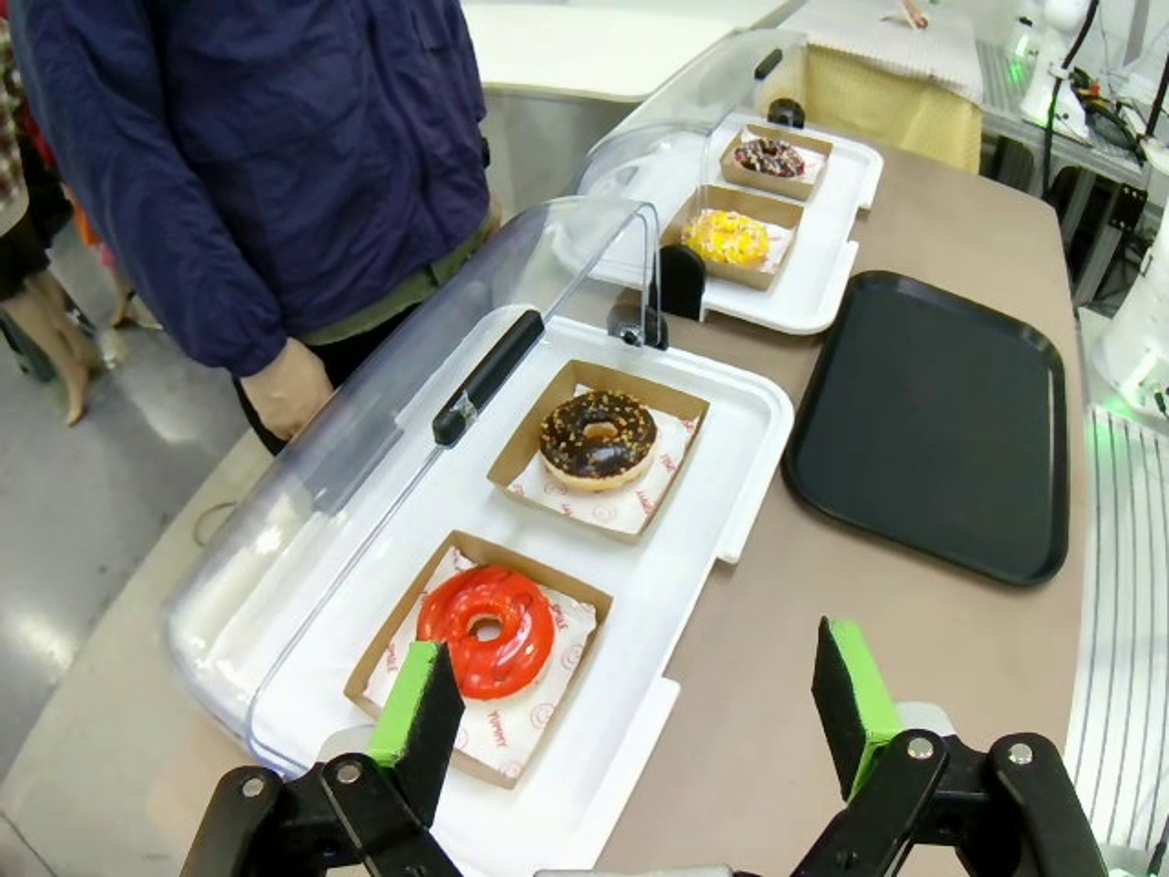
How far should the jaws open to grab the chocolate donut at (598, 437) (mm)? Answer: 93 millimetres.
Seen from the camera, which is farther off, the red donut at (494, 667) or the chocolate donut at (598, 437)? Answer: The chocolate donut.
Work out how far the white paper liner at (501, 731) is from the camera's viewpoint. Use mm. Answer: 400 millimetres.
Guess how far the black tray at (926, 443) is from the lens. Use mm. Answer: 539 millimetres.
